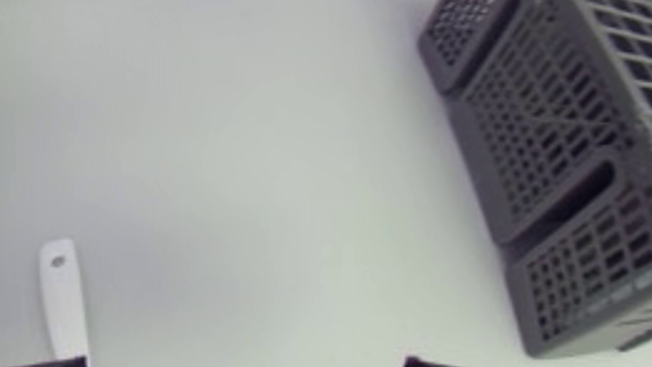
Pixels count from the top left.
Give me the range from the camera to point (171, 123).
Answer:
0.27 metres
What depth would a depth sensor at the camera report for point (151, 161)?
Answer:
0.26 metres
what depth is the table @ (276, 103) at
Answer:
0.30 metres
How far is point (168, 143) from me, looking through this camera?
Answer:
0.27 metres
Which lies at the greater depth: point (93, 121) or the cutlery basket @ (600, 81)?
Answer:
Point (93, 121)
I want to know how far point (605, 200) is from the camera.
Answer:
0.21 metres
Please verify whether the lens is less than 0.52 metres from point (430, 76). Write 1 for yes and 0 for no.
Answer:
1
